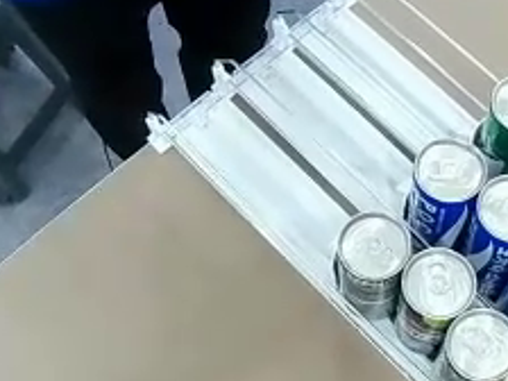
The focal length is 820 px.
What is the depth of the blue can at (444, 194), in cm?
57.8
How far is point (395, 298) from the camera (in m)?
0.61
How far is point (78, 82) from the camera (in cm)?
105.2
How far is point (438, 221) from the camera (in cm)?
59.3
